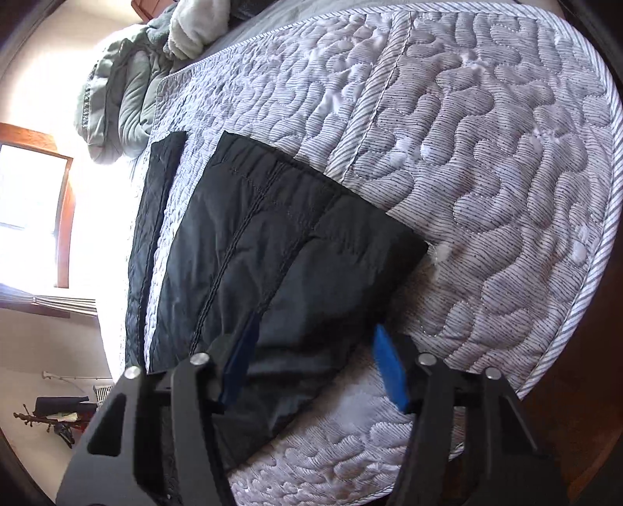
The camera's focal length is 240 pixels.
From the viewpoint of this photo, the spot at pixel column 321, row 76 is 148 mm away.
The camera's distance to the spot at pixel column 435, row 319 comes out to 100 mm.
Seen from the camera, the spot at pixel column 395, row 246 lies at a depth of 102 mm.
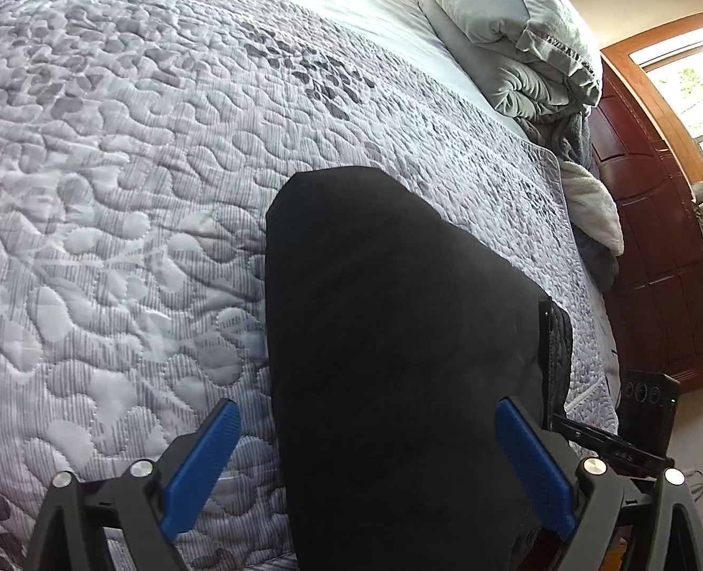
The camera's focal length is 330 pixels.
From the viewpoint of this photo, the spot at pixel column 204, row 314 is 143 mm away.
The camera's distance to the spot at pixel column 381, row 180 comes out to 165 mm.
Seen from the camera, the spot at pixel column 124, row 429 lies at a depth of 100 mm.
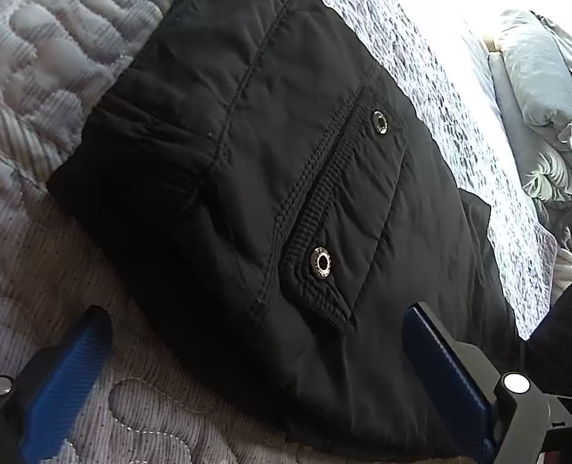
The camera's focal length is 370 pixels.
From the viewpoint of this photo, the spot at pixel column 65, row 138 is 127 mm away.
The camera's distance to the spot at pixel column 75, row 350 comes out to 90 mm.
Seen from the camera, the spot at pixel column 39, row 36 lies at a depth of 114 mm.
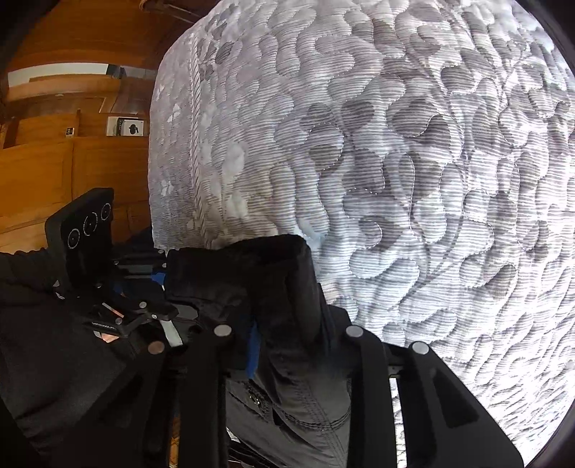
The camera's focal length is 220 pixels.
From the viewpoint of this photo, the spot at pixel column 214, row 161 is 177 mm away.
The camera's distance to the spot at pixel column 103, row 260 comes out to 175 mm.
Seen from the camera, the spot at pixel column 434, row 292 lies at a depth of 102 mm.
